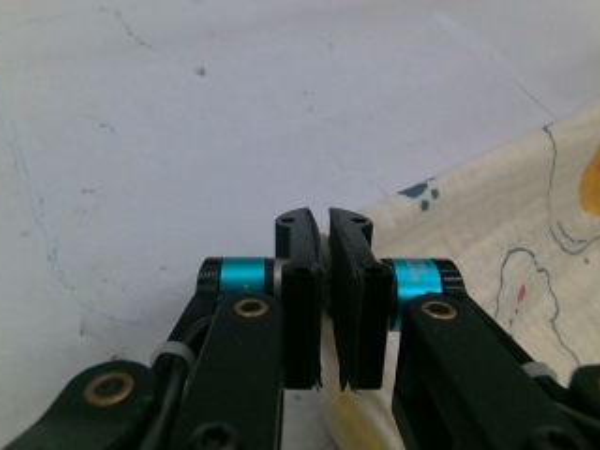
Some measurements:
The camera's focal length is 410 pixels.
What is the depth value of the spot at 529,83, in millimeters? A rough figure will do.

About 274 mm.

Depth to the spot at 422,377, please. Report lengths in millimeters. A rough figure will do.

About 65 mm.

how far is it the spot at 25,113 to the spot at 422,377
Report lengths in millimeters. A rough figure will do.

About 183 mm.

which is deeper the spot at 563,274 or the spot at 15,162

The spot at 563,274.

I want to know how far the spot at 15,162 is from the spot at 349,209. Report lengths in millimeters. A rough figure will do.

About 135 mm.

Let me check the distance from the spot at 276,192 to the spot at 529,83. Report lengths in millimeters. A rough figure will do.

About 206 mm.

